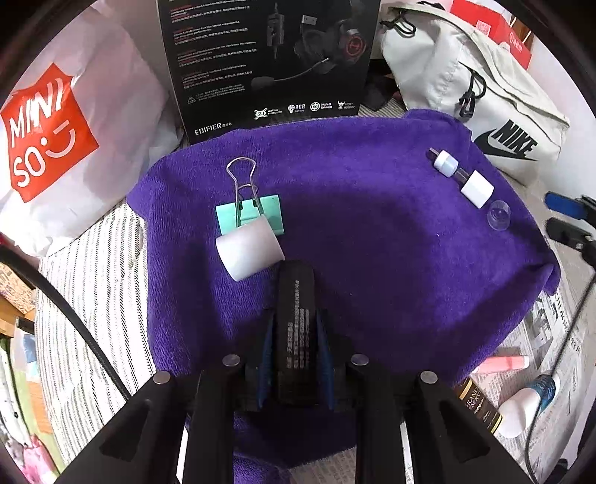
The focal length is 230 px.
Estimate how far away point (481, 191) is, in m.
0.16
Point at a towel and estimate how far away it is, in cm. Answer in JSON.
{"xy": [425, 288], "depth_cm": 13.7}
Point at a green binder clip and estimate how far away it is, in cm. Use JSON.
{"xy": [234, 214], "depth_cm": 13.6}
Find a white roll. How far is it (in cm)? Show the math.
Location: (251, 247)
Edges: (223, 262), (275, 236)
Apparent size = sqrt((275 - 223)^2 + (262 - 236)^2) = 58 px
Physical size: about 3.1 cm
Distance = focal length * physical size / apparent size = 230 * 3.1 / 58 = 12.3 cm
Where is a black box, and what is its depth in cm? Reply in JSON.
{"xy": [307, 67], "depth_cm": 17.0}
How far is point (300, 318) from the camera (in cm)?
11.1
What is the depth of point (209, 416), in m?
0.05
